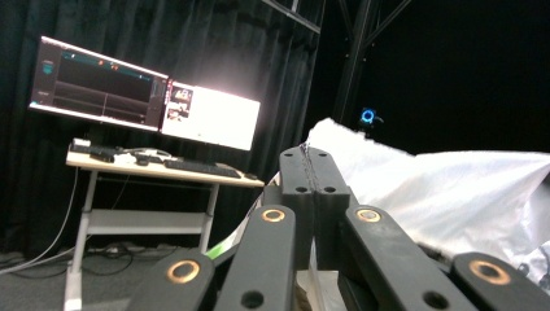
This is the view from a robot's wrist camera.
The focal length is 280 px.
Question: Does a 0.2m opening suffice to grasp the monitor @ [90, 87] across its width? Answer yes or no.
Answer: No.

Question: If I'm looking through this camera, how far away is the monitor @ [90, 87], in metres? Number only.
Answer: 1.47

